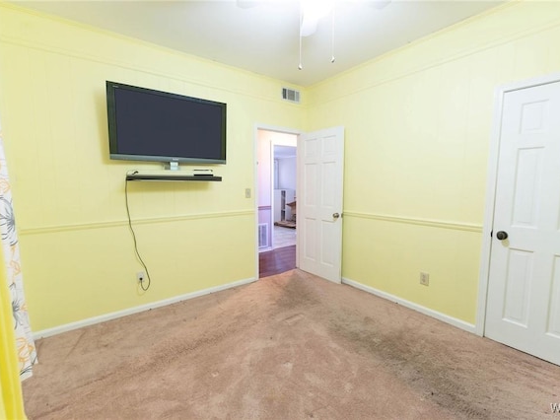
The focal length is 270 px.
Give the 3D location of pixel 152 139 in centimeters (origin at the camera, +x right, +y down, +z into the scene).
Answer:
(-125, -69, 268)

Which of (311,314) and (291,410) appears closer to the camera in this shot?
(291,410)

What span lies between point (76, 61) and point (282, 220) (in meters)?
6.69

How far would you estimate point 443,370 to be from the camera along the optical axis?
76.7 inches

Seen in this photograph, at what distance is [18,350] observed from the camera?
1725 millimetres

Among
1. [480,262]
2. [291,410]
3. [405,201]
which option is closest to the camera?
[291,410]

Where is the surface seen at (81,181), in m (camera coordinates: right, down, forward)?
(-1.78, -0.25, 2.47)

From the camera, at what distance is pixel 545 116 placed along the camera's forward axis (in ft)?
6.46

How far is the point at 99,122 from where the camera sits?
8.21ft

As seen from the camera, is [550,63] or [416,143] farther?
[416,143]

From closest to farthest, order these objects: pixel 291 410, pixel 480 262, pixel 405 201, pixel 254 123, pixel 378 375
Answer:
pixel 291 410 < pixel 378 375 < pixel 480 262 < pixel 405 201 < pixel 254 123

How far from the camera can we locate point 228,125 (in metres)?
3.27

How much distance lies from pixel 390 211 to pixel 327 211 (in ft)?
2.85

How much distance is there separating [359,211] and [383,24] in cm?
191

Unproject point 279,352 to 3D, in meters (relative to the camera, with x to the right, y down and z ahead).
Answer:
(0.00, 1.12, 2.15)

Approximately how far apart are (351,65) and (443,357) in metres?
3.06

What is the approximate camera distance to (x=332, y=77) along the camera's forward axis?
352 centimetres

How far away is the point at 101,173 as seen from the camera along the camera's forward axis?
255 cm

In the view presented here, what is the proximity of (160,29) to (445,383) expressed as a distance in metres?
3.58

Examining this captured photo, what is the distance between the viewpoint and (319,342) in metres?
2.29

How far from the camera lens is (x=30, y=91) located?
221 cm

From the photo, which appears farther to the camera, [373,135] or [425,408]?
[373,135]

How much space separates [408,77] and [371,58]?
1.68 ft
